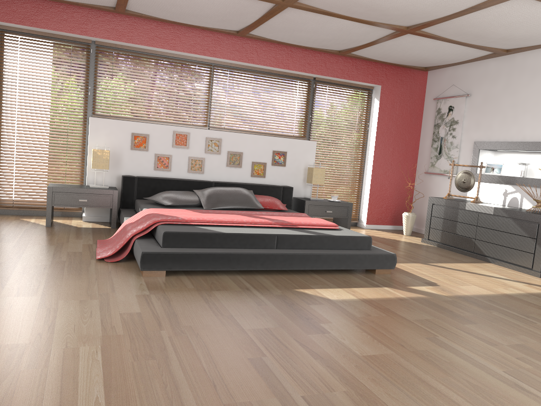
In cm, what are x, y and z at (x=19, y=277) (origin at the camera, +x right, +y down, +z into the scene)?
(-165, 49, 308)

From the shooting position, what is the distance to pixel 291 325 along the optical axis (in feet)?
8.64

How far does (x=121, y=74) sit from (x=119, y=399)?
4715mm

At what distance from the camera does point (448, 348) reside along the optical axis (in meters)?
2.51

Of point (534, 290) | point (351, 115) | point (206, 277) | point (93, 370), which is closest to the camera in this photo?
point (93, 370)

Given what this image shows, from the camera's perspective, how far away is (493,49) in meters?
5.30

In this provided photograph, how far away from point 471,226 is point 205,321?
391 cm

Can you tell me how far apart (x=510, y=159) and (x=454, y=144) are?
2.55 ft

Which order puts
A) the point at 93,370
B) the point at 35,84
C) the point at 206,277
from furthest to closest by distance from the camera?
the point at 35,84
the point at 206,277
the point at 93,370

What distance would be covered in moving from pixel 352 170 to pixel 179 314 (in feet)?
15.7

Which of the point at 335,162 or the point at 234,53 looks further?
the point at 335,162

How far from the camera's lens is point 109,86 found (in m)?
5.67

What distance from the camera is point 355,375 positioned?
2.09m

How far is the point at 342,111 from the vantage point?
681cm

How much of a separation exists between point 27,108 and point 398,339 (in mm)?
4806

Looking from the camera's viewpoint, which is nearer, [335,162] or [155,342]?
[155,342]

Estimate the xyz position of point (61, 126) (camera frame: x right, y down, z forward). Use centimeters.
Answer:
(-247, -91, 553)

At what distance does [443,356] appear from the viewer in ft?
7.87

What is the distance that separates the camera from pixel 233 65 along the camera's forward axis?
20.1 feet

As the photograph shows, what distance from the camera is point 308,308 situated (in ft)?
9.75

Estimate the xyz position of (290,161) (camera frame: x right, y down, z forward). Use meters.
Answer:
(0.27, -0.56, 6.30)

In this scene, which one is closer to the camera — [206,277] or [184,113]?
[206,277]

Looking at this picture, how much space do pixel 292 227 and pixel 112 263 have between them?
62.3 inches
